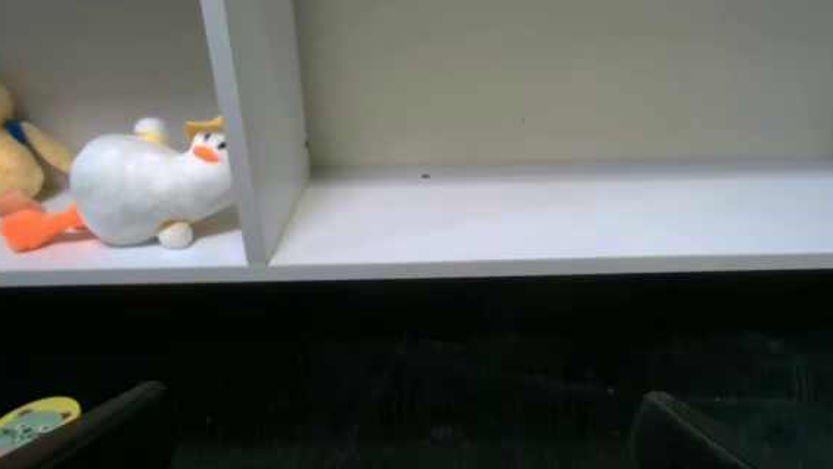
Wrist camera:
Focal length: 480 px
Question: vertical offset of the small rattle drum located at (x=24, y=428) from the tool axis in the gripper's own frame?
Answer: 16.2 cm down.

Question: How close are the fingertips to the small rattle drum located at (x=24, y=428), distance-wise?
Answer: 31.1 cm.

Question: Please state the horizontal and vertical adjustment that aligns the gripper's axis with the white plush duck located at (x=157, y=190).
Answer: 16.9 cm left; 4.6 cm down.

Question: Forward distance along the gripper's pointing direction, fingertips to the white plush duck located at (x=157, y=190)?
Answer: 22.3 cm.

